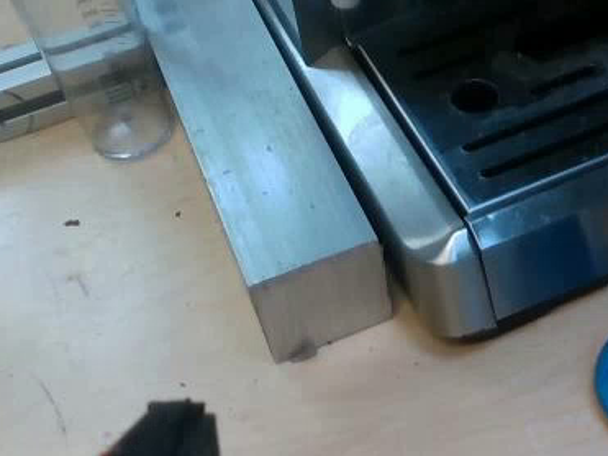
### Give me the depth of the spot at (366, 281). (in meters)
Maybe 0.377 m.

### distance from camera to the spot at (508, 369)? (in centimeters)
It's about 37.4 cm away.

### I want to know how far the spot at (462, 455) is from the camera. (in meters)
It's roughly 0.354 m from the lens.

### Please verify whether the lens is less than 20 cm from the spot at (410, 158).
no

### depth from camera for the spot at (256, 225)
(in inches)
Around 14.7 in.

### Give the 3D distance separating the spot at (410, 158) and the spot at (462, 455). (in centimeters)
Estimated: 11.3 cm.

